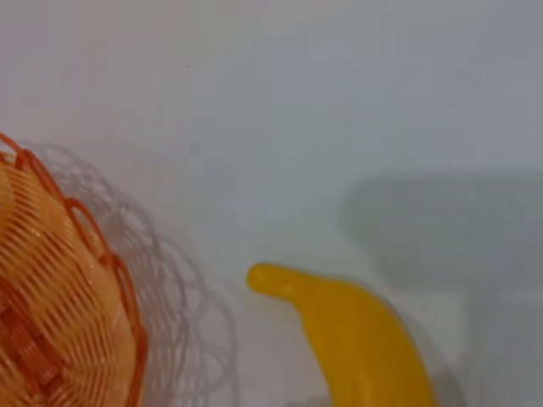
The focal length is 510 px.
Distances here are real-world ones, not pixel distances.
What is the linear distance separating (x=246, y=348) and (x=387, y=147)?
4.49 inches

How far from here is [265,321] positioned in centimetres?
22.6

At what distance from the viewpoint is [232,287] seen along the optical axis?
9.20 inches

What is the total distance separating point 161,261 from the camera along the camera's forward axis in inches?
9.57

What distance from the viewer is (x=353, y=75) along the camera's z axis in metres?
0.264

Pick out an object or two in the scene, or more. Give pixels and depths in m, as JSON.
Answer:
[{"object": "basket", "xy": [50, 298], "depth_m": 0.235}]

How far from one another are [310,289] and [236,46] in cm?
14.6

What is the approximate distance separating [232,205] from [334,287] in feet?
0.223

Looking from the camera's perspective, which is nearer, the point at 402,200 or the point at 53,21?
the point at 402,200

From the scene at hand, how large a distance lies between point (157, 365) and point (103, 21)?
0.200m

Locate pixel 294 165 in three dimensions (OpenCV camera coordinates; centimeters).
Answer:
(0.9, -1.9, 25.1)

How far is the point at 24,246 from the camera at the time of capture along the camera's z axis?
9.64 inches

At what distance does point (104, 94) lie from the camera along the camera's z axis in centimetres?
28.4

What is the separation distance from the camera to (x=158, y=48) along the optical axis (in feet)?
0.952

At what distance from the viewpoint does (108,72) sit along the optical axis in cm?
29.0

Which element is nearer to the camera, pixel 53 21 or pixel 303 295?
pixel 303 295

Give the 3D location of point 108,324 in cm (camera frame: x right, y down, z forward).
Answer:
(-7.1, 5.0, 21.7)

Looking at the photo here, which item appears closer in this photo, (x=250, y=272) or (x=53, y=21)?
(x=250, y=272)
